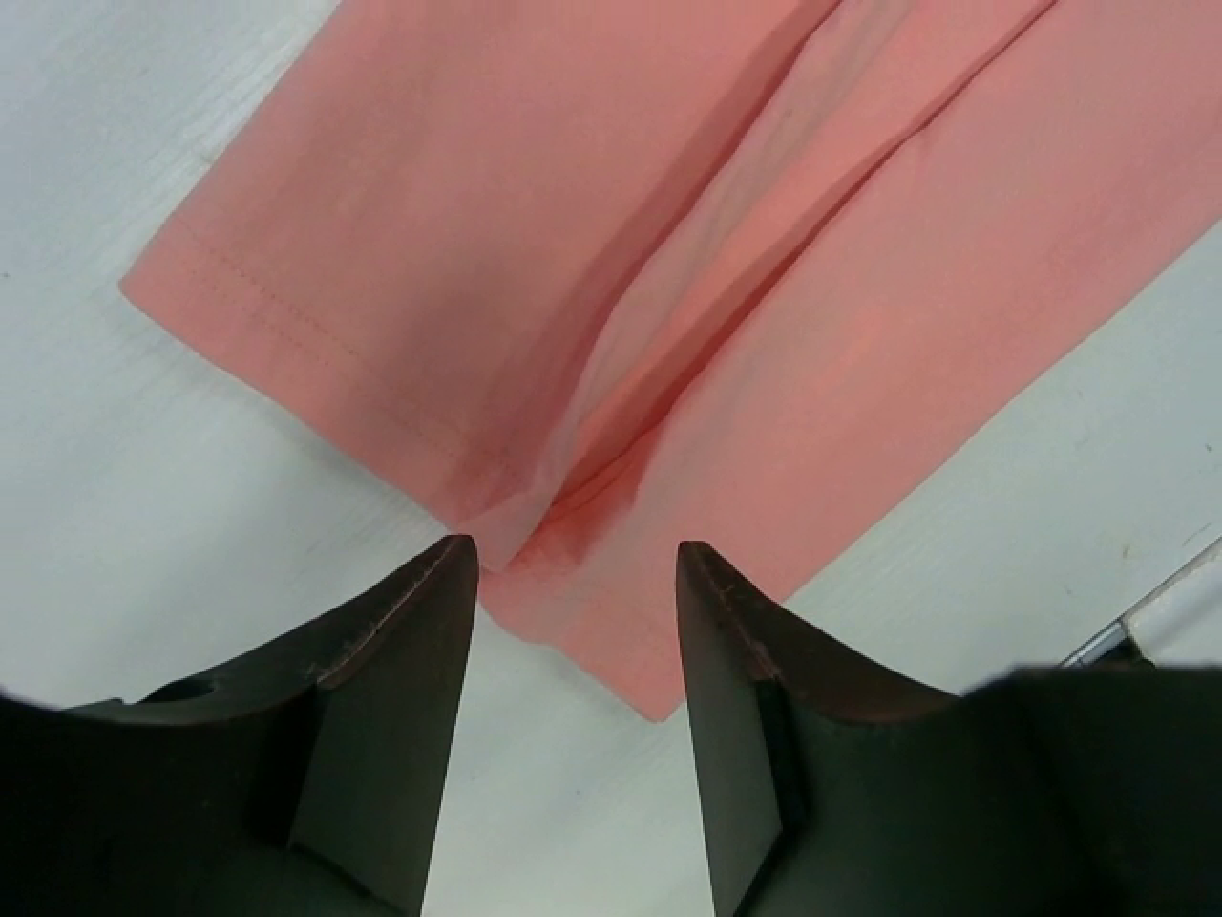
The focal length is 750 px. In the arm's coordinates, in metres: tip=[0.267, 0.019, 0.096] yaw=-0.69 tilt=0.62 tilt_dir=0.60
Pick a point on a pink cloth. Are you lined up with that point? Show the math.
Pink cloth: pixel (631, 277)
Where the gripper would land if lowered vertically: (536, 459)
Offset right in the image: about 0.028 m
Offset up in the image: about 0.051 m
Image right, in the arm's axes = (cos(yaw), sin(yaw)) = (cos(-0.69), sin(-0.69)) = (0.771, -0.637)
Image up, in the arm's axes = (-sin(yaw), cos(yaw)) = (0.637, 0.771)
Move = offset right * image right + offset up * image up = 0.028 * (0.771, -0.637) + 0.051 * (0.637, 0.771) = (0.054, 0.021) m
New position = tip + move = (0.267, 0.019) + (0.054, 0.021) = (0.321, 0.040) m
Distance to move = sqrt(0.054^2 + 0.021^2) = 0.058 m
Lined up (within 0.02 m)? 0.058 >= 0.02, so no
